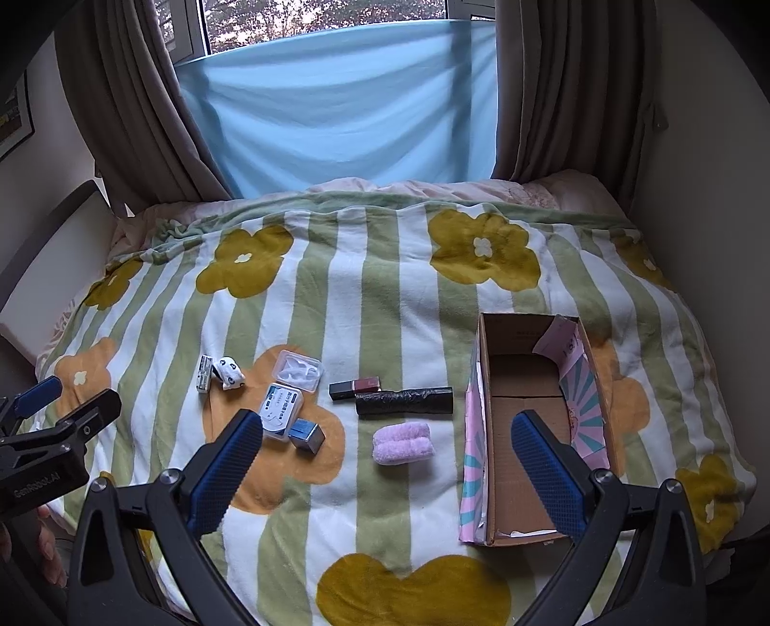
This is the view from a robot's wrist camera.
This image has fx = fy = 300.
Hey, which is nearer the camera, the blanket at (365, 299) or the open cardboard box at (512, 474)?

open cardboard box

What size is the pink fluffy roll at (403, 443) along its longest edge (cm)? Number only.

7.7

In this picture, how far from the camera is the blue sheet at (336, 101) (cm)? Number only.

71.8

Checking: how far is the pink fluffy roll at (403, 443) from my camera right now (cm)? Number only.

36.3

